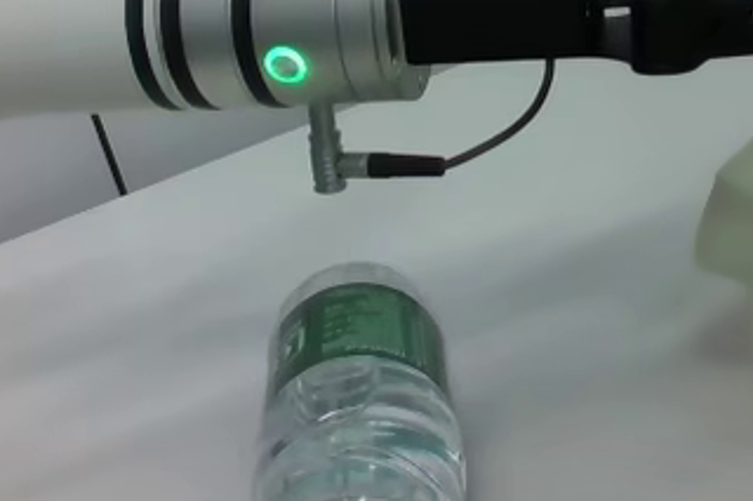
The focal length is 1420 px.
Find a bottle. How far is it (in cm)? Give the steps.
Location: (361, 445)
Opposite edges: (260, 463), (464, 463)
Apparent size = 464 − 260 = 204 px
True size ≈ 5.6 cm
Depth = focal length × true size ÷ apparent size = 1420 × 5.6 ÷ 204 = 39.0 cm
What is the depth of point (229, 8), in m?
0.409
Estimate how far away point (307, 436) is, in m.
0.387
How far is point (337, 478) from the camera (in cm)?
37.0
